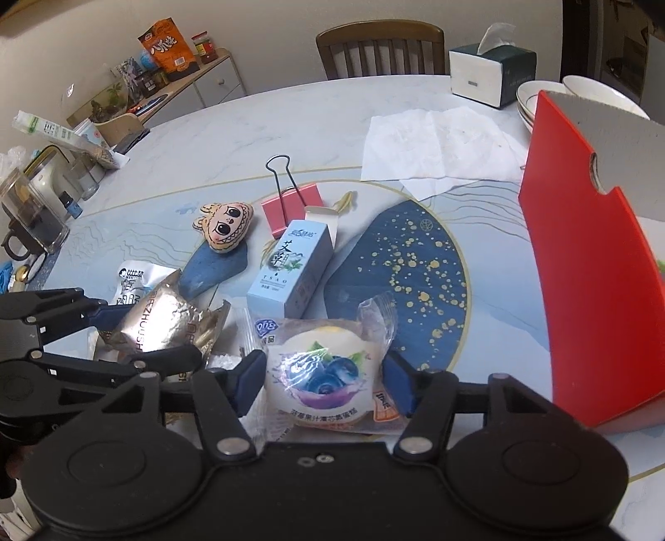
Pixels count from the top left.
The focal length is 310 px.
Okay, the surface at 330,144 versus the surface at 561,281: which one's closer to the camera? The surface at 561,281.
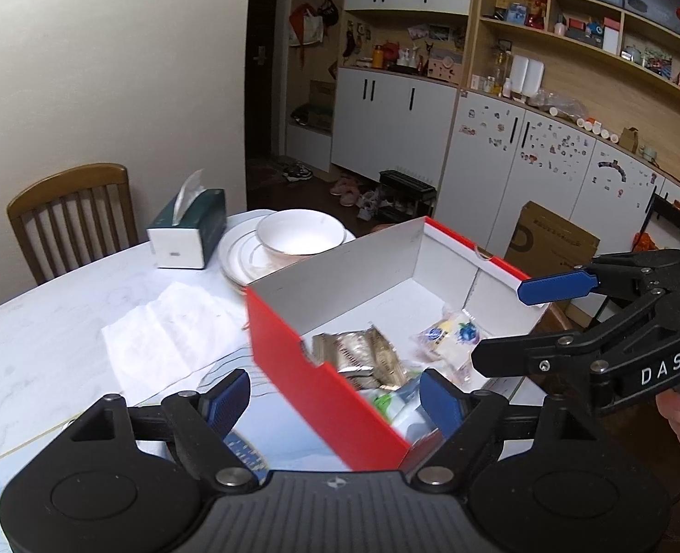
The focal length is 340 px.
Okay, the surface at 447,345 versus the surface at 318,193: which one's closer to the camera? The surface at 447,345.
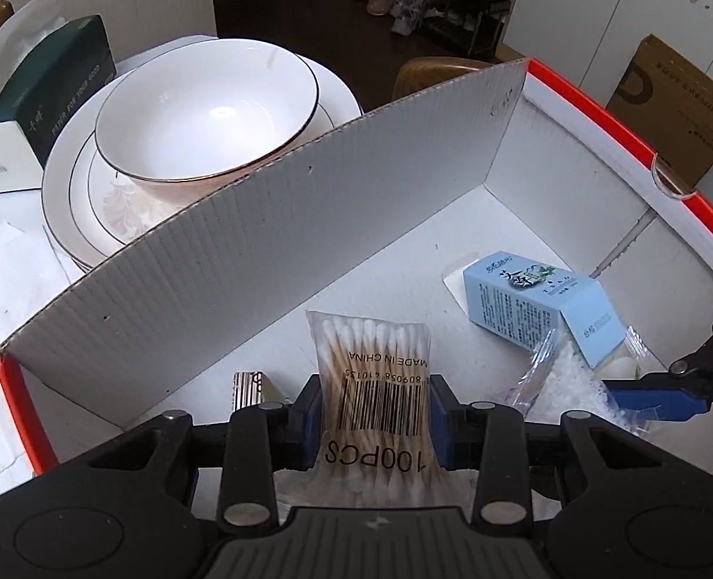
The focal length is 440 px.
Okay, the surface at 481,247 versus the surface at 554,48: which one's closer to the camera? The surface at 481,247.
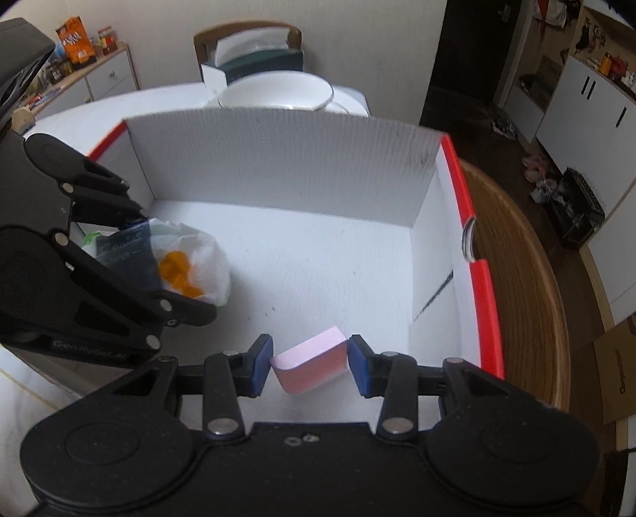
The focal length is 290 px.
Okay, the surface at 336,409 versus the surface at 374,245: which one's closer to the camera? The surface at 336,409.
